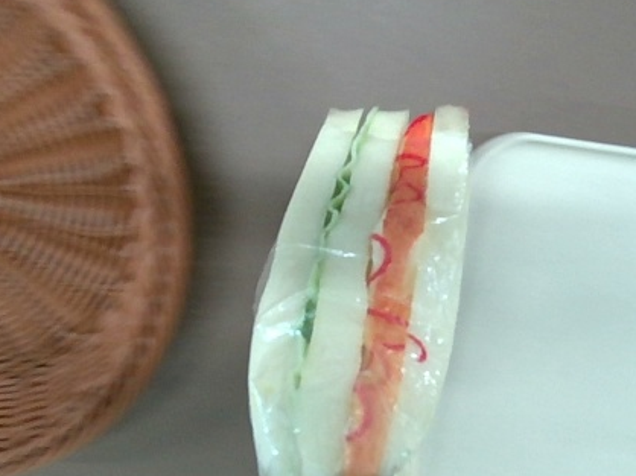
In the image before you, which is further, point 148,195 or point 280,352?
point 148,195

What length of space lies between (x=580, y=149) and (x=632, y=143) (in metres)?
0.03

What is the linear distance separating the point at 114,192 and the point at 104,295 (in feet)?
0.19

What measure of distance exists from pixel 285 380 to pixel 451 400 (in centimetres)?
24.3

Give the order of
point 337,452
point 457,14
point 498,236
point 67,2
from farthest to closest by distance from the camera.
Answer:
1. point 498,236
2. point 457,14
3. point 67,2
4. point 337,452

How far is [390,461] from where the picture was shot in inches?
4.73

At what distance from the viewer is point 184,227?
0.27 m

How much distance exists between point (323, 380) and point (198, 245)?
220 mm

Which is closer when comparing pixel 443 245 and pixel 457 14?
pixel 443 245

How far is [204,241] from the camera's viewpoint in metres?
0.33

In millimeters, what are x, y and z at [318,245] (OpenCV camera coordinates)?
(0, 2, 137)

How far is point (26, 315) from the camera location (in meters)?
0.33

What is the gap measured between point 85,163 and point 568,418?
0.30 meters

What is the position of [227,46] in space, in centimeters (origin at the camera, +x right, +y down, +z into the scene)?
(-4.4, -9.4, 30.6)

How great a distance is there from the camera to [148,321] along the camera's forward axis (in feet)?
0.93

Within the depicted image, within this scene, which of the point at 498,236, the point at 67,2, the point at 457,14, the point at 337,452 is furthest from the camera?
the point at 498,236

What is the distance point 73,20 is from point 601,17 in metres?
0.24

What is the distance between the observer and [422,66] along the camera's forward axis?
0.30 m

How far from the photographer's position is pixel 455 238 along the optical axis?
137mm

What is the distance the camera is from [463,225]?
0.14m

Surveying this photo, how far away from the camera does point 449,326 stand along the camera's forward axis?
0.425ft

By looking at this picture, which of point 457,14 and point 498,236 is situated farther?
point 498,236

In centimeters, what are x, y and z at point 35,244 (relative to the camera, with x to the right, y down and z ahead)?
(-14.5, 0.4, 32.3)
